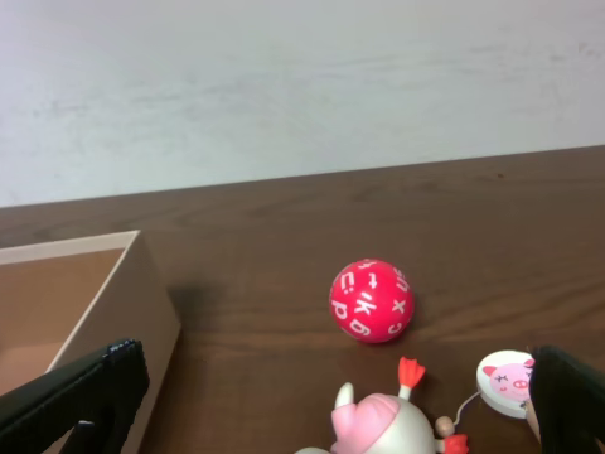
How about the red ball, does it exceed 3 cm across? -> Yes.
